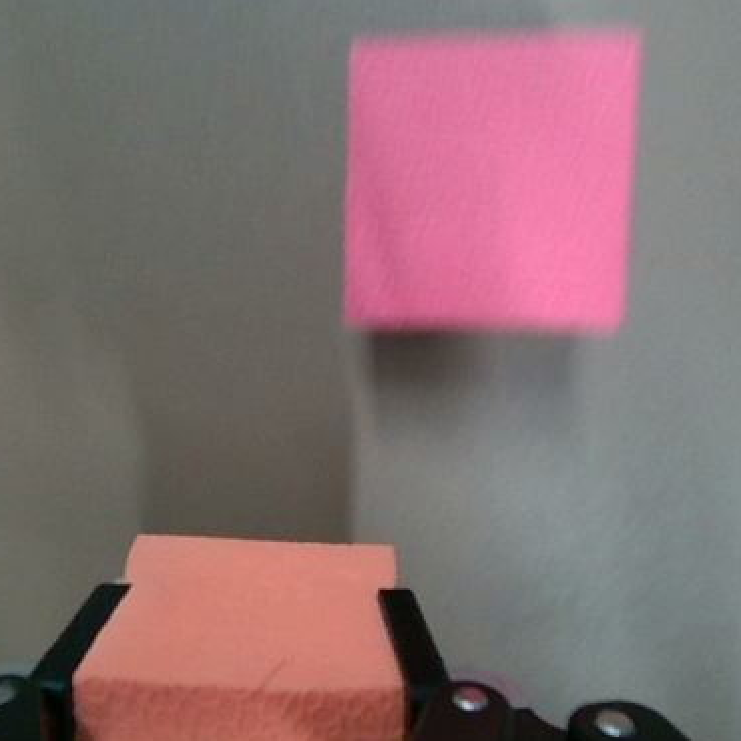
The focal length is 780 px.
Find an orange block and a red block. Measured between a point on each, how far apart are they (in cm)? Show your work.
Orange block: pixel (237, 691), depth ≈ 12.0 cm
Red block: pixel (492, 179), depth ≈ 16.3 cm
Offset in the image plane ≈ 10.2 cm
Depth offset = 16.3 - 12.0 = 4.3 cm
Distance = √(offset in the image plane² + depth offset²) = √(10.2² + 4.3²) = 11.1 cm
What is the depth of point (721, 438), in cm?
21.7
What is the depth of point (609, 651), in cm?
22.8
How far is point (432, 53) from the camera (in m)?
0.164
